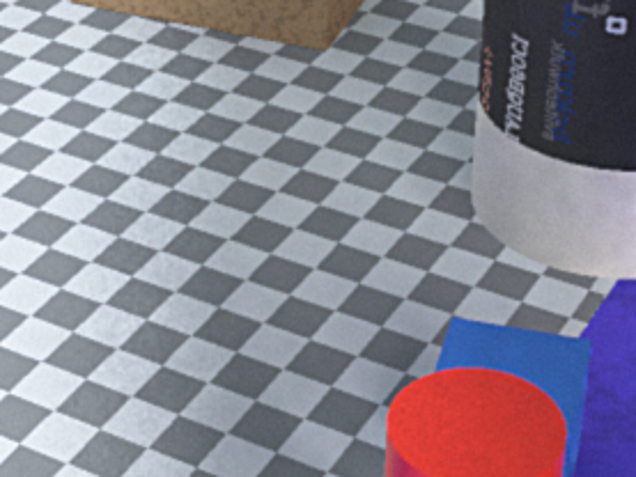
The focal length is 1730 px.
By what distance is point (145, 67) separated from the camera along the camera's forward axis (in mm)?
649

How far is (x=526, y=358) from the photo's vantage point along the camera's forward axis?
453mm

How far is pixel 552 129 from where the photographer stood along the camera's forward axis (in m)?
0.521

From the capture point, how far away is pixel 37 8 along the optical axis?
2.255 ft

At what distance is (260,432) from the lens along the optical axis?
0.485 metres

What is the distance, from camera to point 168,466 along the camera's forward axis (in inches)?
18.63
